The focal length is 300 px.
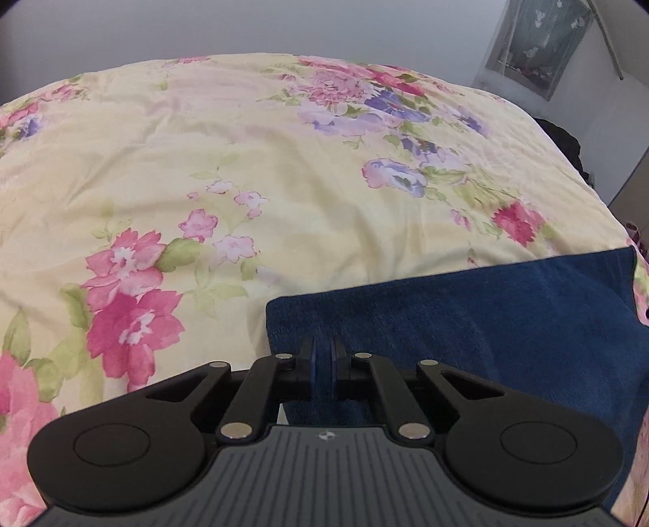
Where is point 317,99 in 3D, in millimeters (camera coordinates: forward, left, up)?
(405, 12, 257)

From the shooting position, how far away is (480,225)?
294 mm

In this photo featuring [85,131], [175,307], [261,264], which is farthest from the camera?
[85,131]

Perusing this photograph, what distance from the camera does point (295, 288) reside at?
8.41 inches

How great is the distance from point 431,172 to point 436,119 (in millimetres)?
189

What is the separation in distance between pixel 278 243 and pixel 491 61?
2.222 m

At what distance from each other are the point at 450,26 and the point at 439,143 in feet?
5.487

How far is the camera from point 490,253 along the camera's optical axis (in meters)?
0.271

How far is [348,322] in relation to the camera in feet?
0.642

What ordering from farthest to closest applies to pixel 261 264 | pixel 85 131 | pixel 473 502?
pixel 85 131, pixel 261 264, pixel 473 502

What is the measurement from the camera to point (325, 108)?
0.387m

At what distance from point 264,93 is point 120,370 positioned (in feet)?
1.361

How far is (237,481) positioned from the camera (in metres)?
0.045

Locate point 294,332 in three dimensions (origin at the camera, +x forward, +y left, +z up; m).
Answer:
(0.186, 0.020, -0.039)

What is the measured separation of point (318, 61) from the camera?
54.1 centimetres

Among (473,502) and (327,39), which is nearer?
(473,502)

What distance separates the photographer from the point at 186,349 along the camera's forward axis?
173 mm

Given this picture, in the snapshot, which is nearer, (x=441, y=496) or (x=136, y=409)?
(x=441, y=496)

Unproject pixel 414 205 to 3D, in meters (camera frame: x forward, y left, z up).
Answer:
(0.286, -0.088, 0.064)

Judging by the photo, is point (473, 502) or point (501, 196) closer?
point (473, 502)

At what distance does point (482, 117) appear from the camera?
1.736 feet

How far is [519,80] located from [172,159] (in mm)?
2458

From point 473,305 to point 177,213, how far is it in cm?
25.7
